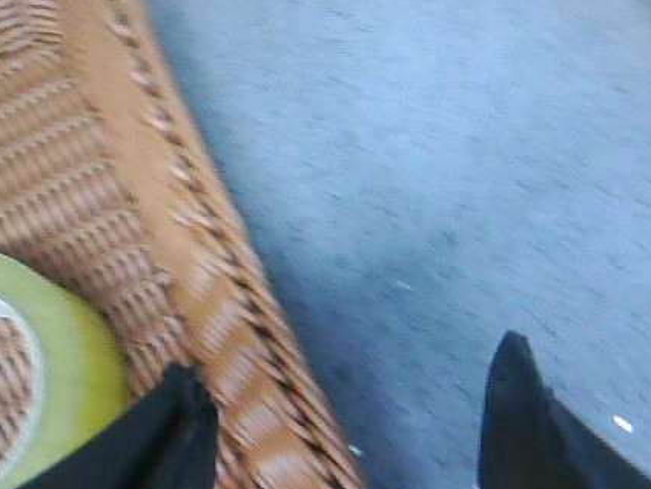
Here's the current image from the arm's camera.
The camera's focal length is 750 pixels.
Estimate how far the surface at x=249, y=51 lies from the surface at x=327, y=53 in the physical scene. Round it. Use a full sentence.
From the surface at x=327, y=53 to the surface at x=249, y=51 it is 0.04 m.
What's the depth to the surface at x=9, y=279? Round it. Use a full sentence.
The surface at x=9, y=279 lies at roughly 0.28 m from the camera.
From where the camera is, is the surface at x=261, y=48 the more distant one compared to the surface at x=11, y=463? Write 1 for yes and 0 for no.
1
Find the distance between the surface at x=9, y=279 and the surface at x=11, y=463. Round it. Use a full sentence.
The actual distance between the surface at x=9, y=279 and the surface at x=11, y=463 is close to 0.07 m.
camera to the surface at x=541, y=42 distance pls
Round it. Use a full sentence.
The distance from the camera to the surface at x=541, y=42 comes out to 0.36 m.
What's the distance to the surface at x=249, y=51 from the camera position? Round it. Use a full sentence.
From where the picture was taken, the surface at x=249, y=51 is about 0.38 m away.
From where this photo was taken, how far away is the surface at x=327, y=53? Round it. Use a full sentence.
From the viewpoint of this photo, the surface at x=327, y=53 is 0.37 m away.
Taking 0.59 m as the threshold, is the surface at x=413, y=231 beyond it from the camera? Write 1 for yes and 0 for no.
0
